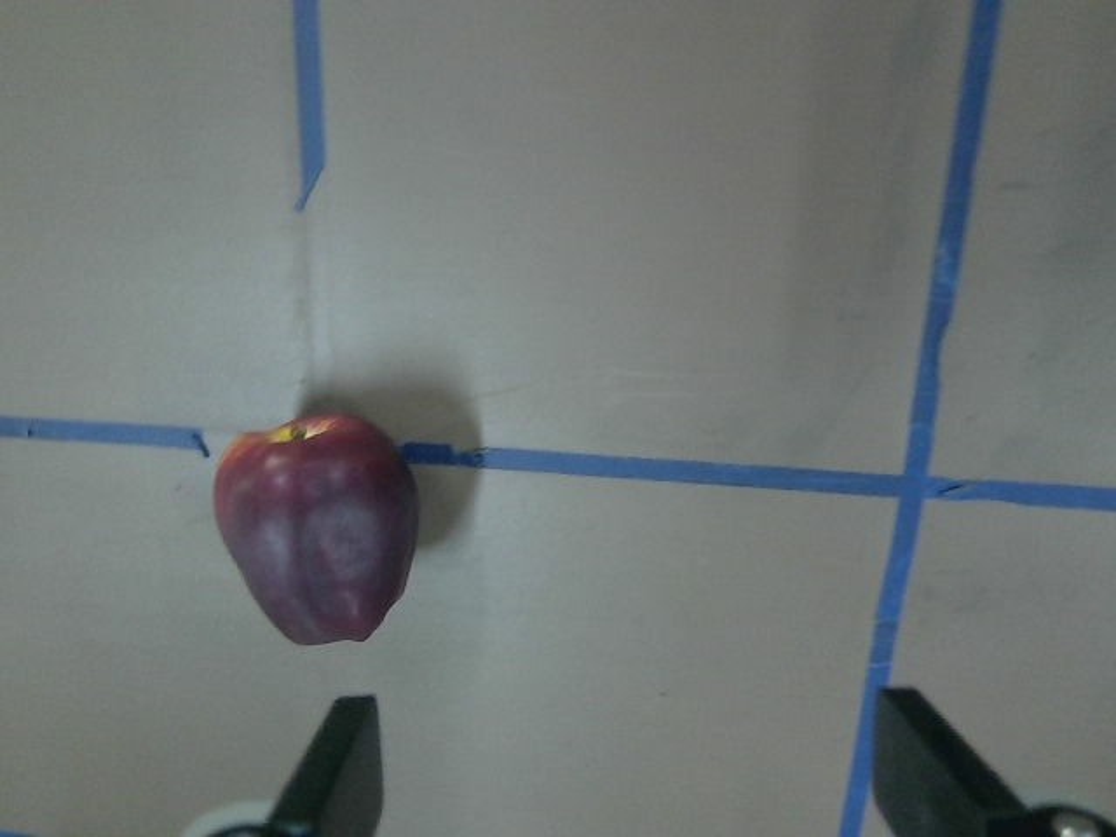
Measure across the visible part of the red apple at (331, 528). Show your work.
True size ≈ 7.1 cm
Edges: (223, 541), (417, 519)
Size in pixels = √((417 − 223)² + (541 − 519)²) = 195 px
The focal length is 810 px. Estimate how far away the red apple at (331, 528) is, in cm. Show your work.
Distance = focal length × true size / size in pixels = 810 × 7.1 / 195 = 29.5 cm
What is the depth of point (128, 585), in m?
0.375
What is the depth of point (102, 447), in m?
0.356
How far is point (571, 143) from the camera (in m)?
0.301
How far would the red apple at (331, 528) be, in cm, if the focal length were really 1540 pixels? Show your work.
Distance = focal length × true size / size in pixels = 1540 × 7.1 / 195 = 56.1 cm
